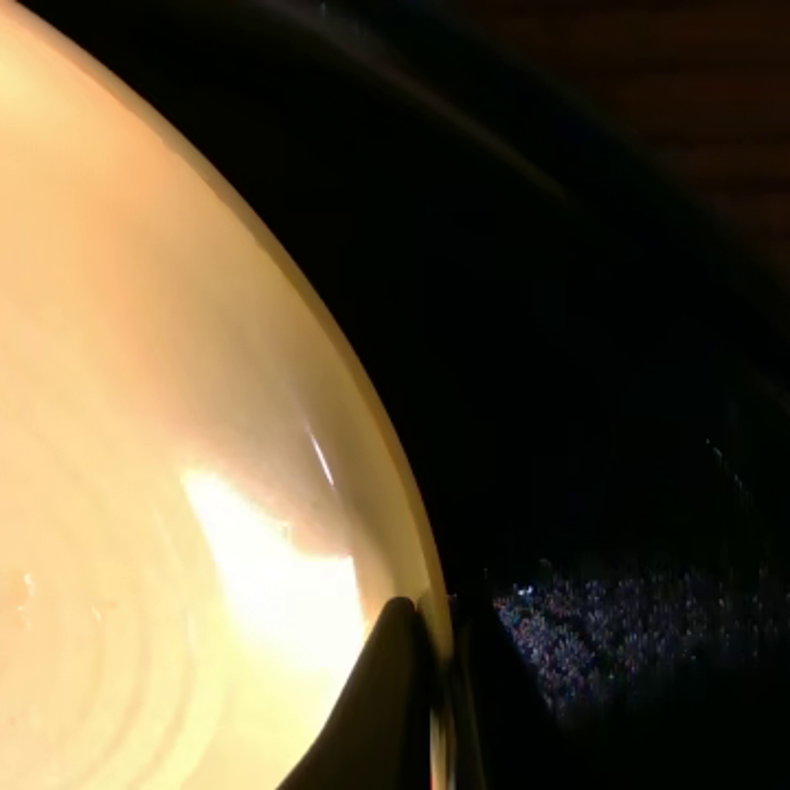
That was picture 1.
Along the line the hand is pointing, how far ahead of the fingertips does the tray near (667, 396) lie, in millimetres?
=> 15
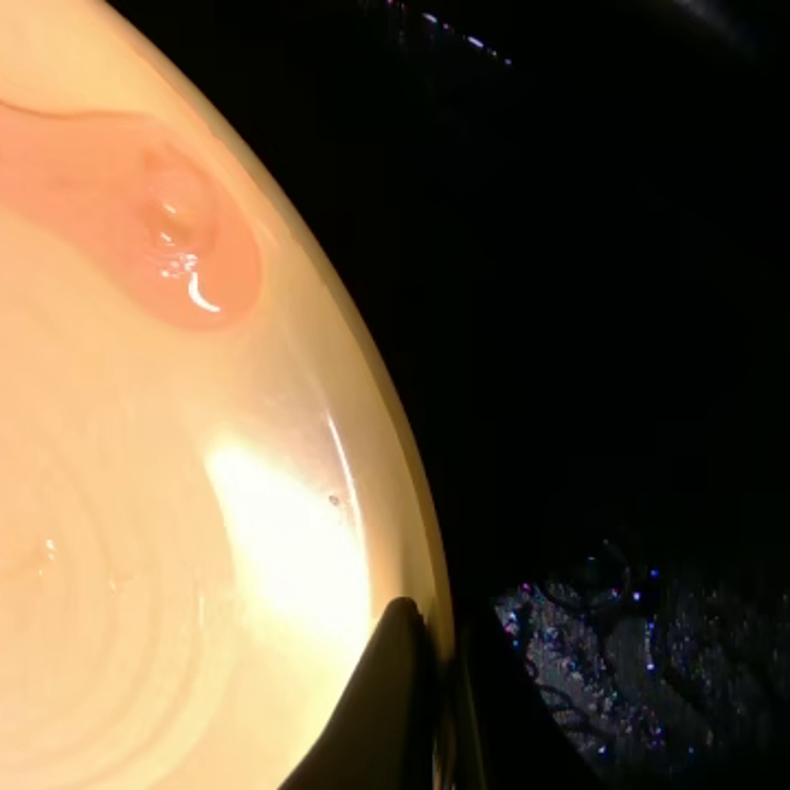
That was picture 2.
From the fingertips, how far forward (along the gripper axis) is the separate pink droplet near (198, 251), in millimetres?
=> 16
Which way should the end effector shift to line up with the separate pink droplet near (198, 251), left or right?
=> left
